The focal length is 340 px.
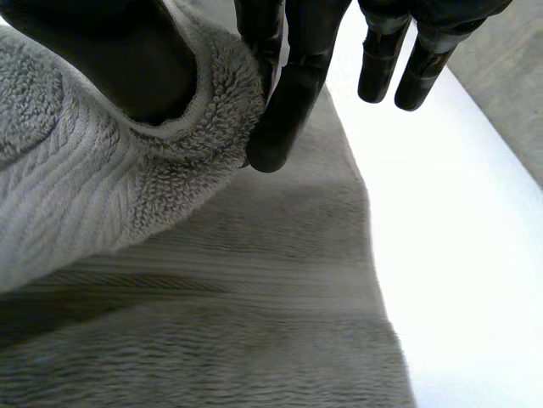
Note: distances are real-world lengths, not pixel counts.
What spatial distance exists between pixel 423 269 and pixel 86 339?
0.911 ft

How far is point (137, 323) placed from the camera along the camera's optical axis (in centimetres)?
14.6

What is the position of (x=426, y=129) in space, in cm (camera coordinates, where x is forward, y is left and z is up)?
(43.3, -20.5, 9.3)

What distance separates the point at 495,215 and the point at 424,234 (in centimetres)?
14.5

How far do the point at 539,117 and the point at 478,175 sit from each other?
0.178 meters

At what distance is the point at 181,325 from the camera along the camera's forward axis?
152mm

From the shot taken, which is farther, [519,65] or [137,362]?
[519,65]

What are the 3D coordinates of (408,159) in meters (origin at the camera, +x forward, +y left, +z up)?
(0.380, -0.159, 0.048)

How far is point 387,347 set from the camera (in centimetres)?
19.9

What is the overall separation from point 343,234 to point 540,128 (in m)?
0.474

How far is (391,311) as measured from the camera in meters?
0.273

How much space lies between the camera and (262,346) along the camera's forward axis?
0.164 m

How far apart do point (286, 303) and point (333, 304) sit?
32mm

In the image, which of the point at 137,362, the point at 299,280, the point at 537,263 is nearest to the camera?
the point at 137,362

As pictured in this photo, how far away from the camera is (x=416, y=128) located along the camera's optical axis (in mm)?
421

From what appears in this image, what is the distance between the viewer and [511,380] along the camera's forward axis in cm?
28.2

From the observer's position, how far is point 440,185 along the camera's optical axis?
38.3cm

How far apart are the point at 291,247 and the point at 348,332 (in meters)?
0.059

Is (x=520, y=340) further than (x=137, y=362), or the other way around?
(x=520, y=340)

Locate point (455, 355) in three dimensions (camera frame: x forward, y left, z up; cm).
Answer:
(27.4, -15.4, -12.7)

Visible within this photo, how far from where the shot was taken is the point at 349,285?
0.692 ft

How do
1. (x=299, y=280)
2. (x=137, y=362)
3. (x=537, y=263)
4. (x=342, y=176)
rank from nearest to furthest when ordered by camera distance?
(x=137, y=362) < (x=299, y=280) < (x=342, y=176) < (x=537, y=263)

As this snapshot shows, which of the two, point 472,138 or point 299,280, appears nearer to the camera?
point 299,280
